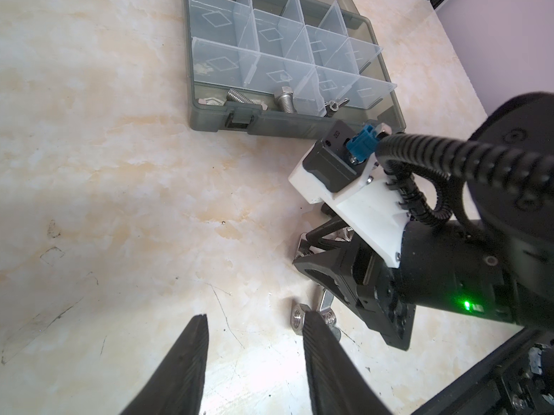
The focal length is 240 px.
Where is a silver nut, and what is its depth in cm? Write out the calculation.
Location: (296, 320)
Endpoints: (293, 330), (303, 304)
Size in the image = sqrt((303 - 293)^2 + (330 - 304)^2) = 28 px
Real size: about 2.8 cm
Distance = focal length * real size / size in the image = 240 * 2.8 / 28 = 24.0 cm
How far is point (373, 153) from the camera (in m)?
0.145
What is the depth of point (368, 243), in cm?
15.9
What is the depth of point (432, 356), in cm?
29.5
